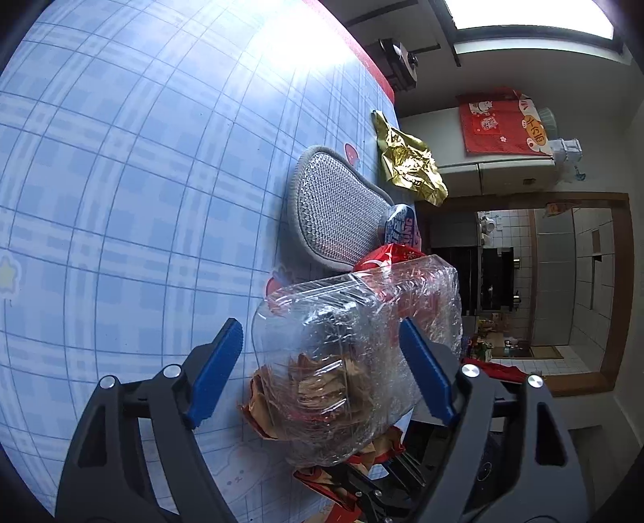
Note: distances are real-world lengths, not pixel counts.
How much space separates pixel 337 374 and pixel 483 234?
142.98 inches

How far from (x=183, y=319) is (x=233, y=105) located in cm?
12.7

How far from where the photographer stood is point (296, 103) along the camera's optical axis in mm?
171

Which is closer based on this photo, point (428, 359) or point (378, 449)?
point (428, 359)

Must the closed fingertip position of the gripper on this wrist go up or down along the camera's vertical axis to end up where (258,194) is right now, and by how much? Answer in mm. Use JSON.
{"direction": "up", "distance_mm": 73}

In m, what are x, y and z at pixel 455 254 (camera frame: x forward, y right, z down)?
(2.932, 1.746, -0.056)

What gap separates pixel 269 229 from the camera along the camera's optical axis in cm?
15.1

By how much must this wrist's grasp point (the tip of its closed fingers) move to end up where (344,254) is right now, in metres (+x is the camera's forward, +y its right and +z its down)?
(0.051, 0.016, -0.038)

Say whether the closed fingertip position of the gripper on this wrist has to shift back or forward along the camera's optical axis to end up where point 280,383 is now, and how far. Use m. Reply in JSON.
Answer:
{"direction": "back", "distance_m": 0.033}

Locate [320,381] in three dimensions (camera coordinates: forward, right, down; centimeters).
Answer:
(9.5, -0.1, 5.2)

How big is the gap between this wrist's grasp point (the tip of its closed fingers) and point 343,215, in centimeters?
8.6

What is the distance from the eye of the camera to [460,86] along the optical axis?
1110mm

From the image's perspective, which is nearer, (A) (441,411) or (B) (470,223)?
(A) (441,411)

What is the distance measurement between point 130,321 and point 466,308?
3404 millimetres

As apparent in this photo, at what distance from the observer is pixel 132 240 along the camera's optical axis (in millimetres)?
85

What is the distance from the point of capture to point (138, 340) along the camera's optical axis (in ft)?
0.28

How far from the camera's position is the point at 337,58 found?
22.3cm

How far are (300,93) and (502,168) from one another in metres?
1.41

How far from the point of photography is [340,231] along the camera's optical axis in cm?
17.8

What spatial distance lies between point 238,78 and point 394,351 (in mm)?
192

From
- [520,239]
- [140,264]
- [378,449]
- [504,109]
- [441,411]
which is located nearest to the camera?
[441,411]

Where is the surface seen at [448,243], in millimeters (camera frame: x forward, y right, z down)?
(2999, 1663, -195)

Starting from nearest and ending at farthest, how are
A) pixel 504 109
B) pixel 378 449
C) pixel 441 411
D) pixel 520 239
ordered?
pixel 441 411 → pixel 378 449 → pixel 504 109 → pixel 520 239

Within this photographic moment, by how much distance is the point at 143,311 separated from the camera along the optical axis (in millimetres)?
88

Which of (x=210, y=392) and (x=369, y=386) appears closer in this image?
(x=210, y=392)

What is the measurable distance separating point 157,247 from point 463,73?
169.4 cm

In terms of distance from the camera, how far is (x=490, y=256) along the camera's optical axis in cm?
294.0
